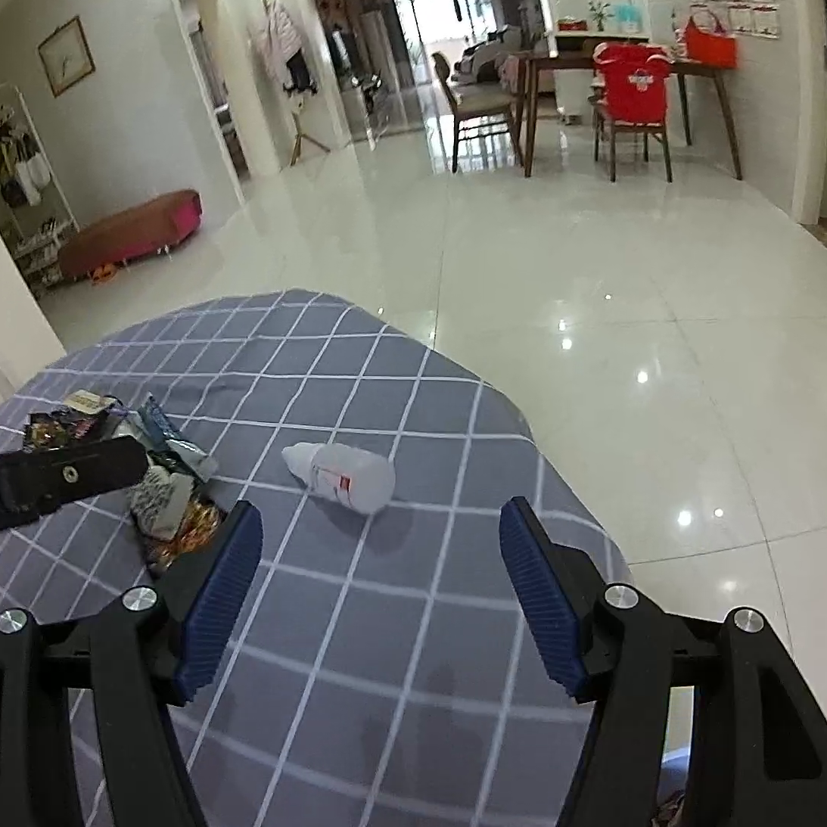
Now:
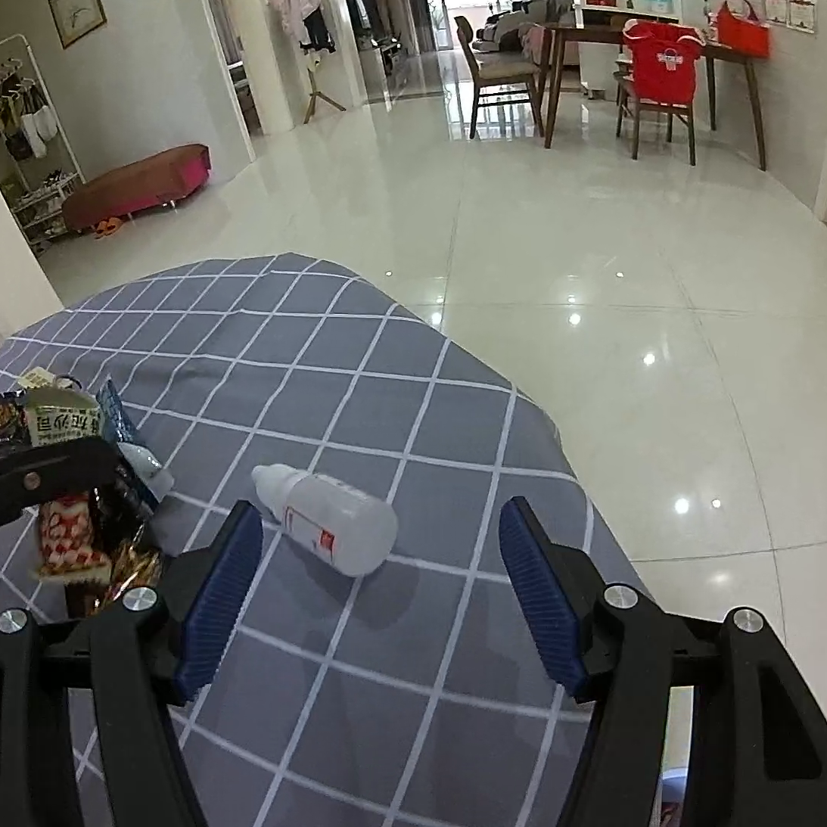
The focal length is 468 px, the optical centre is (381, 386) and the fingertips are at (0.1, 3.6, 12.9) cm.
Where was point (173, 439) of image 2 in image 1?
[213, 437]
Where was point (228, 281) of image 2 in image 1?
[245, 314]
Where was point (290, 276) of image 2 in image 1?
[298, 307]
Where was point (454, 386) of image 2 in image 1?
[436, 381]
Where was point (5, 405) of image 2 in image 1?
[50, 423]
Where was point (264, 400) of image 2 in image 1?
[286, 403]
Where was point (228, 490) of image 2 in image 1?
[262, 470]
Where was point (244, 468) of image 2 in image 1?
[274, 452]
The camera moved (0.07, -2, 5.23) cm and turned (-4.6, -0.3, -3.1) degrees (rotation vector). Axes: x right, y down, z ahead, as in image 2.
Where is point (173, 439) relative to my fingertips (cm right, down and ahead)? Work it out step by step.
In image 1: (213, 437)
Lens distortion: small
Corrected for the turn = (213, 437) rotated by (4.6, 0.3, 3.1) degrees = (215, 390)
Disparity in y = 390 - 439 = -49 px
Pixels from centre = 390 - 386 = 4 px
Depth = (focal length · move down - pixels from centre · move ahead) / disparity = (468 · (-2) - 4 · 5.23) / (-49) = (-936 - 20.92) / (-49) = -956.92 / (-49) = 19.5 cm
Right of the camera ≈ -9.4 cm
Down from the camera ≈ 2.4 cm
Offset = (right, down, depth) - fingertips = (-9.4, 2.4, 19.5) - (0.1, 3.6, 12.9) = (-9.5, -1.2, 6.6) cm
If I closed now, would that point be between the fingertips? no
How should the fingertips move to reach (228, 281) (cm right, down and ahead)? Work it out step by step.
In image 1: (245, 314)
Lens distortion: too large to triangulate
Estimated depth ≈ 28.5 cm
Right of the camera ≈ -9.8 cm
Down from the camera ≈ -6.8 cm
Offset = (right, down, depth) - fingertips = (-9.8, -6.8, 28.5) - (0.1, 3.6, 12.9) = (-9.9, -10.4, 15.6) cm
If I closed now, would that point be between the fingertips? no
